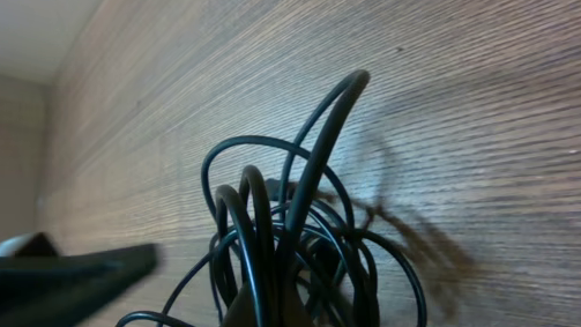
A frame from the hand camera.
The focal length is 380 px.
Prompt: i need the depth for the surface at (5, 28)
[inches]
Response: 24.7 in.

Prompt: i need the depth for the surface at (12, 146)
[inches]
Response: 30.5 in.

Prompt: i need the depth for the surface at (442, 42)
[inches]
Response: 6.7 in.

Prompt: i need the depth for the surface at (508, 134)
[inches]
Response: 5.8 in.

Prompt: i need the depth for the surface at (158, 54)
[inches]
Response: 15.4 in.

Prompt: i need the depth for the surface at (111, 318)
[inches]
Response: 16.3 in.

